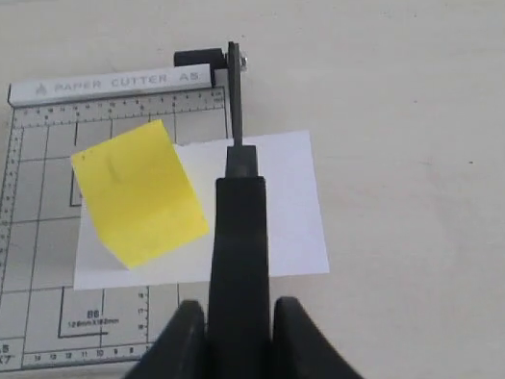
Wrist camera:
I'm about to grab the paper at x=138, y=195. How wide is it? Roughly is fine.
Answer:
0.06 m
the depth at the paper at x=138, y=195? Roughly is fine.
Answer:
0.27 m
